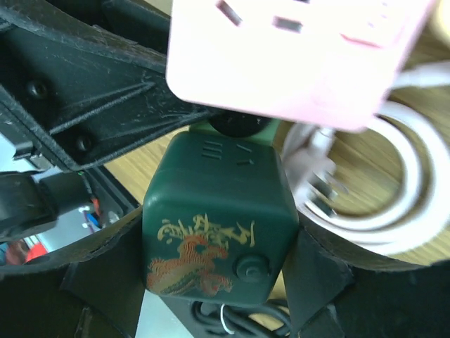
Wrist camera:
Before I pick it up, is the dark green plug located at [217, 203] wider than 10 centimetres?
no
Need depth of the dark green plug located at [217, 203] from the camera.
Approximately 9.6 centimetres.
